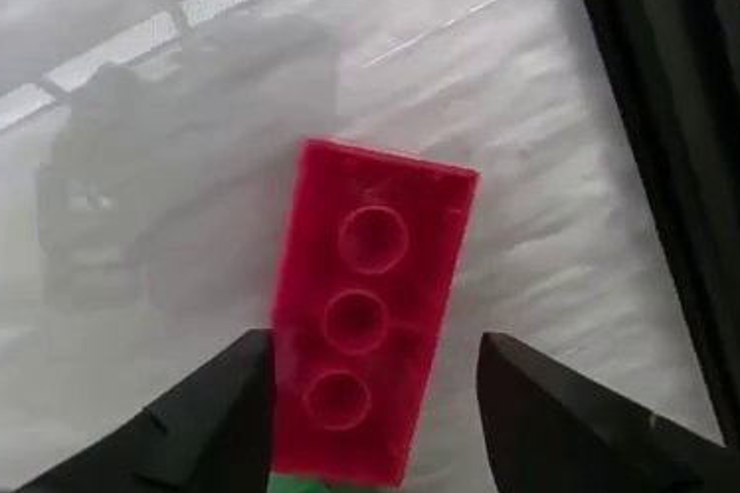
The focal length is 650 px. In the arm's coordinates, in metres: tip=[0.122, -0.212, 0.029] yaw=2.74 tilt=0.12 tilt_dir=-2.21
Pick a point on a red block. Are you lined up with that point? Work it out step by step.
Red block: at (367, 311)
Spot straight below the gripper: (376, 327)
Error right in the picture: about -0.001 m
Error up in the picture: about 0.003 m
Picture right, in the arm's axes = (cos(yaw), sin(yaw)) = (cos(2.74), sin(2.74)) = (-0.920, 0.391)
Picture up, in the arm's axes = (-sin(yaw), cos(yaw)) = (-0.391, -0.920)
Move = error right * picture right + error up * picture up = -0.001 * (-0.920, 0.391) + 0.003 * (-0.391, -0.920) = (0.000, -0.003) m
Target = tip + move = (0.122, -0.212) + (0.000, -0.003) = (0.122, -0.215) m
Length of the move = sqrt(0.000^2 + (-0.003)^2) = 0.003 m
Lined up (within 0.02 m)? 0.003 < 0.02, so yes
